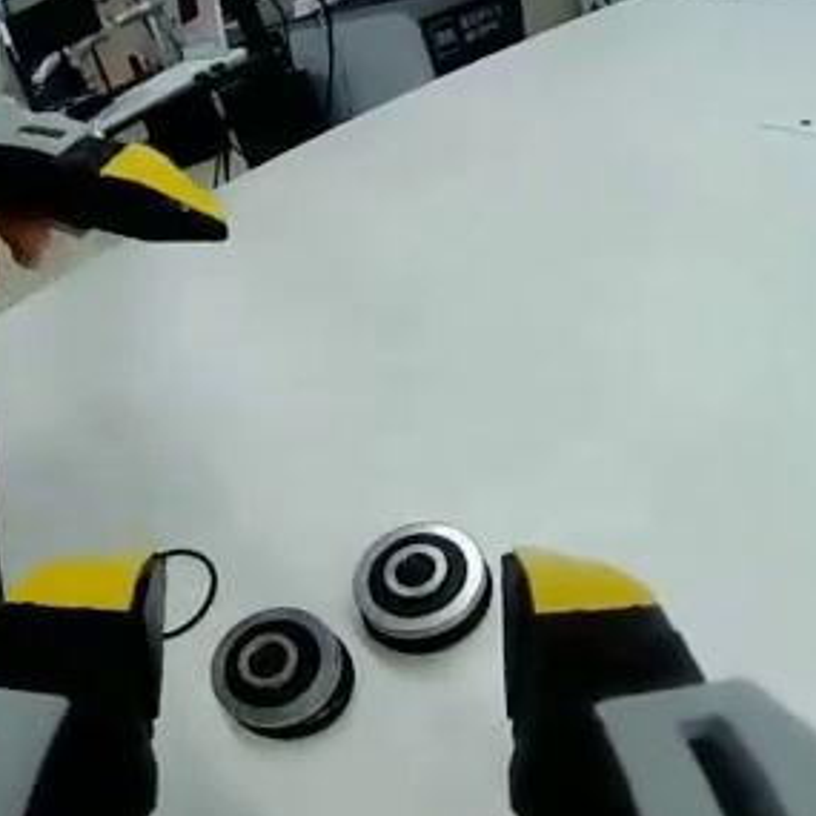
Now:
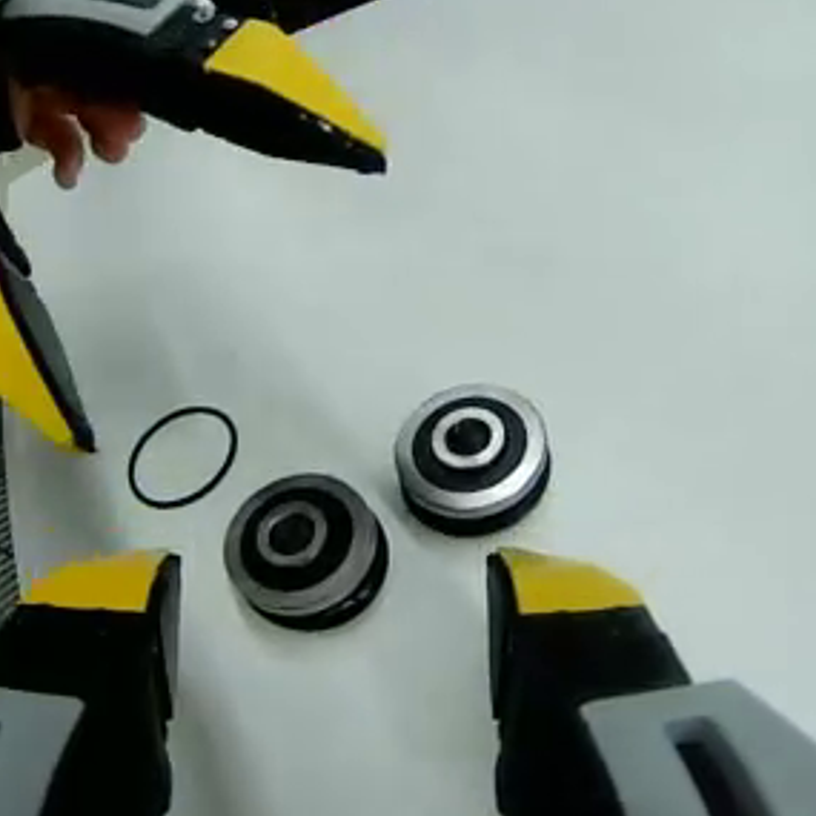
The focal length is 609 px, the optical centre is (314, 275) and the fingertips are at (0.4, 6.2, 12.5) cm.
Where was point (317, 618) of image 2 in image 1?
[295, 728]
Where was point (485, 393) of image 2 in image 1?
[429, 530]
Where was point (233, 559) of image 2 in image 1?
[218, 683]
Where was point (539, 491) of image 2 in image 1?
[482, 610]
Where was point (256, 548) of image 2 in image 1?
[238, 673]
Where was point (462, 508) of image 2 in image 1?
[414, 630]
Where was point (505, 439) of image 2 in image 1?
[448, 569]
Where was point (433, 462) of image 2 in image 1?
[386, 593]
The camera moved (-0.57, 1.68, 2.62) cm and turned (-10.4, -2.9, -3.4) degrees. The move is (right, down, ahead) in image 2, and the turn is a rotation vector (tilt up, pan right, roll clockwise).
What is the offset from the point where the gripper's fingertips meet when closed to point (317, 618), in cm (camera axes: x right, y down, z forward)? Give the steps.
Match in image 1: (295, 728)
Lens distortion: too large to triangulate
Estimated depth ≈ 13.6 cm
Right of the camera ≈ 0.1 cm
Down from the camera ≈ 8.6 cm
Offset = (right, down, depth) - fingertips = (0.1, 8.6, 13.6) - (0.4, 6.2, 12.5) = (-0.3, 2.4, 1.1) cm
If I closed now, would that point be between the fingertips? no
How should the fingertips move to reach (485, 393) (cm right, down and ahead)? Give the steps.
Match in image 1: (429, 530)
Lens distortion: noticeable, but triangulation still works here
With the camera's turn undone = (429, 530) rotated by (10.4, 2.9, 3.4) degrees = (442, 417)
Disparity in x = 442 - 485 = -43 px
Pixels from centre = 442 - 314 = 128 px
Depth = (focal length · move right - pixels from centre · move ahead) / disparity = (609 · (-0.57) - 128 · 2.62) / (-43) = (-347.13 - 335.36) / (-43) = -682.49 / (-43) = 15.9 cm
Right of the camera ≈ 4.6 cm
Down from the camera ≈ 3.2 cm
Offset = (right, down, depth) - fingertips = (4.6, 3.2, 15.9) - (0.4, 6.2, 12.5) = (4.2, -3.0, 3.4) cm
If I closed now, would that point be between the fingertips? no
